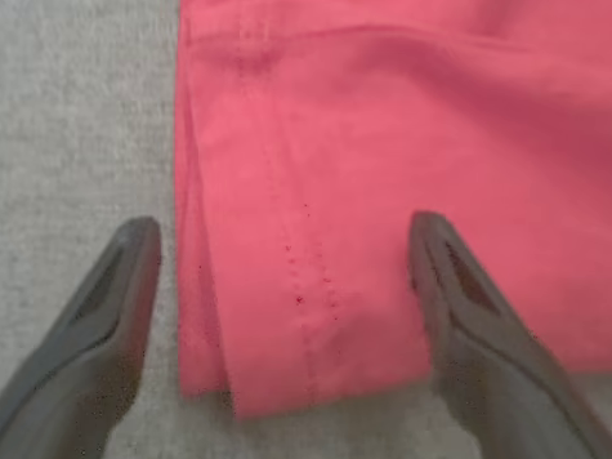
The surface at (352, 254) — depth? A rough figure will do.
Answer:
The surface at (352, 254) sits about 11 centimetres away.
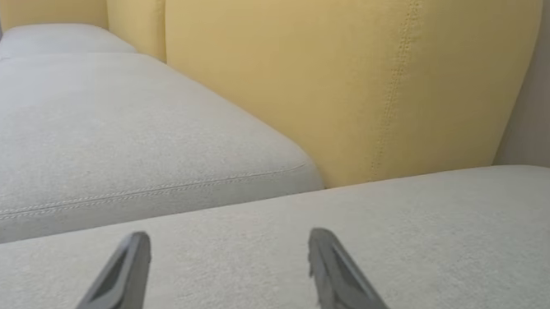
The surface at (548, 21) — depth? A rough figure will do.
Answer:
The surface at (548, 21) sits about 72 centimetres away.
